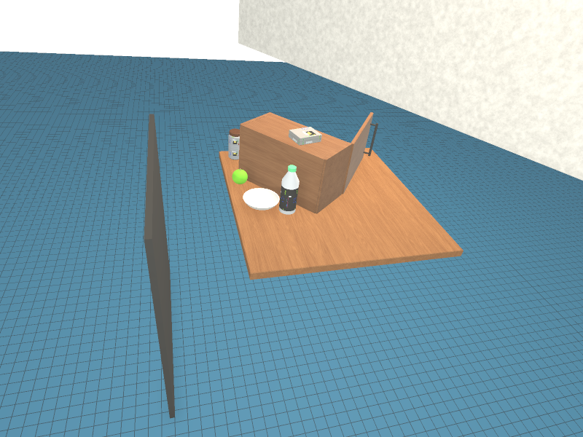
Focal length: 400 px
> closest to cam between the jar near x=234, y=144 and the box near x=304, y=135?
box
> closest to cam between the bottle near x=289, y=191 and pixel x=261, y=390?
bottle near x=289, y=191
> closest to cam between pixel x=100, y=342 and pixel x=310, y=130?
pixel x=310, y=130
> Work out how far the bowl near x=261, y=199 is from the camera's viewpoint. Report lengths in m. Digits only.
1.55
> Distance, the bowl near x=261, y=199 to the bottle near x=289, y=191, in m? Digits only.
0.16
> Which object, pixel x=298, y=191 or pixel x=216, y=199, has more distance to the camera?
pixel x=216, y=199
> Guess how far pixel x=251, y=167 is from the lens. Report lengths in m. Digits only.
1.61
